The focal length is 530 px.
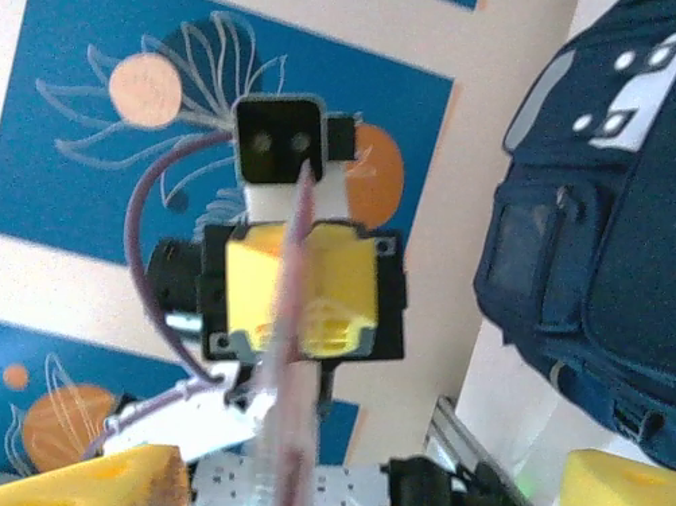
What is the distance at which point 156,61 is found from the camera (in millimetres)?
785

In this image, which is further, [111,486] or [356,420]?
[356,420]

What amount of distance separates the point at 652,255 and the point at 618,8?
0.945 feet

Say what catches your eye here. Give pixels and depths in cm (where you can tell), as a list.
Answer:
- packet (282, 416)
- bag (652, 226): 31.1 cm

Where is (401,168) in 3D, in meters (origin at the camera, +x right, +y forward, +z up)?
(0.100, 0.826, 0.130)

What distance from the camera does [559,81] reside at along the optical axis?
1.584ft

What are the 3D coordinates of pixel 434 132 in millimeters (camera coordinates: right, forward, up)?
(151, 827, 187)

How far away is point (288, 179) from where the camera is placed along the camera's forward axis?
0.847 feet

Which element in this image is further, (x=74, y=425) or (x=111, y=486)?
(x=74, y=425)

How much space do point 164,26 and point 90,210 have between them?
28.6 cm

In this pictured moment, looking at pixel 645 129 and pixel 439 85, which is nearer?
pixel 645 129

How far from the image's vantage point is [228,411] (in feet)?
1.274

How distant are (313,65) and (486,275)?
46.5 cm

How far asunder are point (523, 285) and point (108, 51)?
66.8 cm

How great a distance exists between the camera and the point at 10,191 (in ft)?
2.556

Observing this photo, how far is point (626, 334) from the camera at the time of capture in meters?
0.305

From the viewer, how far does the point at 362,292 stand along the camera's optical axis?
18.7cm

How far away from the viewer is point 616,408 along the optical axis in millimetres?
353
